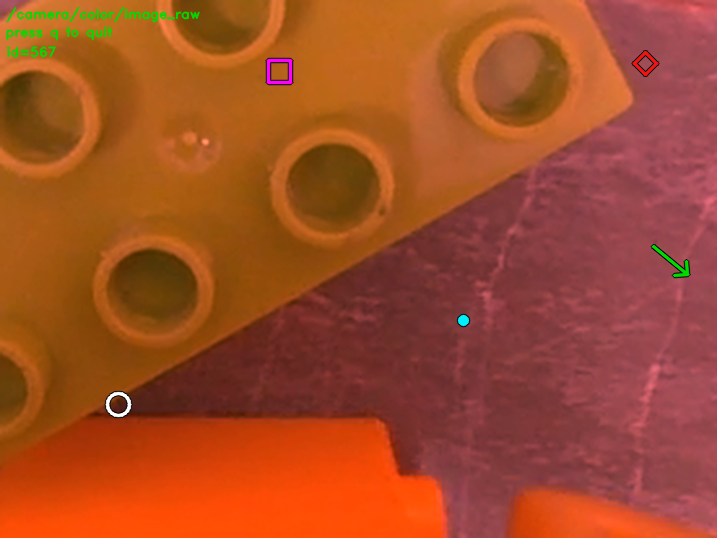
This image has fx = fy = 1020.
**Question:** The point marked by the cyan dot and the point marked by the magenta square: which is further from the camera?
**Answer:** the point marked by the cyan dot

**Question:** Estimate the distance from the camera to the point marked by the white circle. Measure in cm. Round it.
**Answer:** 11 cm

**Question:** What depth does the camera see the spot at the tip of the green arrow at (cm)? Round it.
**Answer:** 11 cm

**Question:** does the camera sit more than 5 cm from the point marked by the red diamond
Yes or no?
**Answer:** yes

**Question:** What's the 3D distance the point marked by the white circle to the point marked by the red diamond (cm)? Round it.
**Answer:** 6 cm

